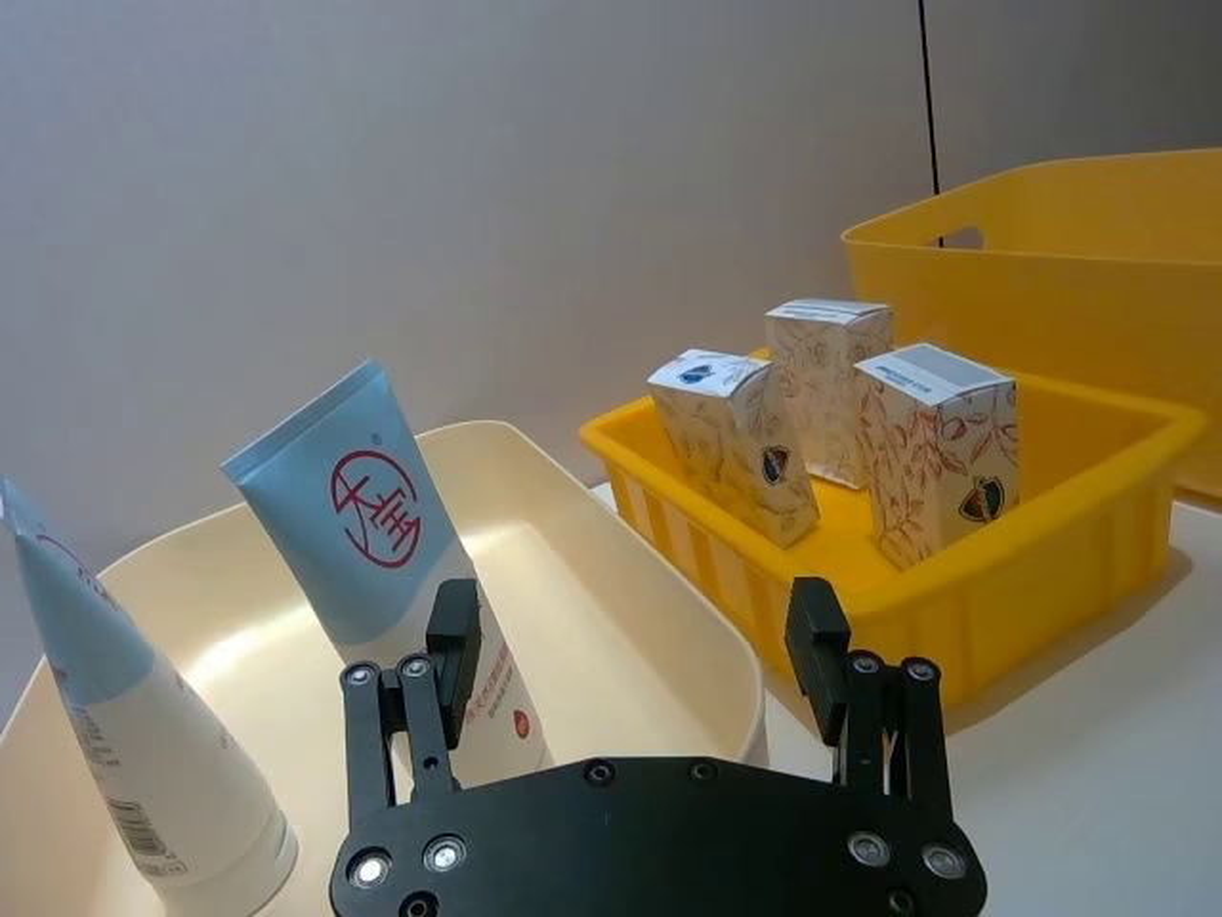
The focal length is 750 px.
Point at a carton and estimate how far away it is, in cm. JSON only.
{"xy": [940, 415], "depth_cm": 28.0}
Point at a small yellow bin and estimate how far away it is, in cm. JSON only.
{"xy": [1051, 568], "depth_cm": 27.0}
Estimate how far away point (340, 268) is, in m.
0.43
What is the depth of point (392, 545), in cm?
23.2
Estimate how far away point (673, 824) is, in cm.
11.2
